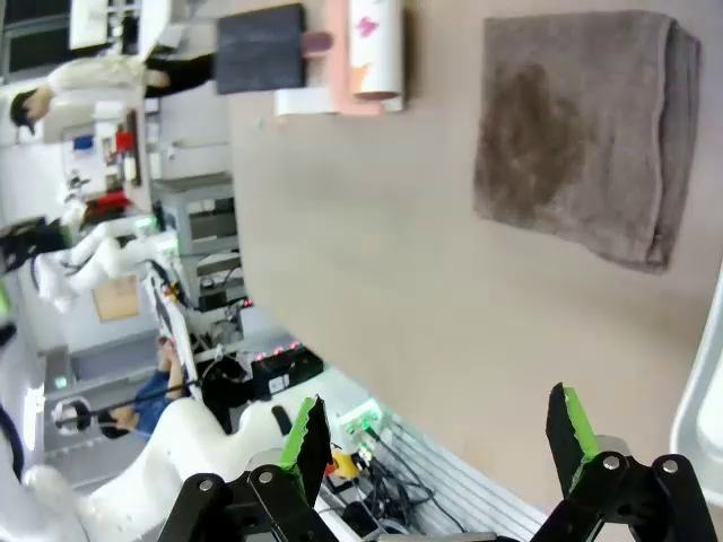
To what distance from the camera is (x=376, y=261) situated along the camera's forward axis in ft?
1.464

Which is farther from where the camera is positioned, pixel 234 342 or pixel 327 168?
pixel 234 342

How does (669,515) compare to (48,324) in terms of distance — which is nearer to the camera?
(669,515)

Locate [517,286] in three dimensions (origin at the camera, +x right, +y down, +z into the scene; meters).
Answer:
(0.128, 0.002, 0.307)

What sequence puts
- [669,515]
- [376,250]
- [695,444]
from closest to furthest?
1. [669,515]
2. [695,444]
3. [376,250]

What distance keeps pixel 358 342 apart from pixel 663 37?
452mm

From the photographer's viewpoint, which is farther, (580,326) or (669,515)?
(580,326)

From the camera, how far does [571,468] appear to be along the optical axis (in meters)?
0.098

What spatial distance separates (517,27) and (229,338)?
2.208 meters

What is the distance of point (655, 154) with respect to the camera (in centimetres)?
18.5

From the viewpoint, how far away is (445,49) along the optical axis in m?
0.304

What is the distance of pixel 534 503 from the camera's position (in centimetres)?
33.1

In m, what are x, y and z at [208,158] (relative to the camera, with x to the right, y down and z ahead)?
(-1.077, -0.915, 2.807)

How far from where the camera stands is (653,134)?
182 mm

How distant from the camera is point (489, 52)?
265 millimetres

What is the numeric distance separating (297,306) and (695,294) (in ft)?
1.759

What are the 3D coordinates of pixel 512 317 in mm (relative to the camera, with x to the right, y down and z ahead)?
(127, 28, 318)

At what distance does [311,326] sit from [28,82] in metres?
5.857

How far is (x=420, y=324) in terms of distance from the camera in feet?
1.353

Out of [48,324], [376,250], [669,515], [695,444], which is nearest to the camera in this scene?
[669,515]

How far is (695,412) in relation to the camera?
0.622ft

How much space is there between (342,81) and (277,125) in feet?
0.863

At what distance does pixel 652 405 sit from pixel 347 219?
0.365 metres
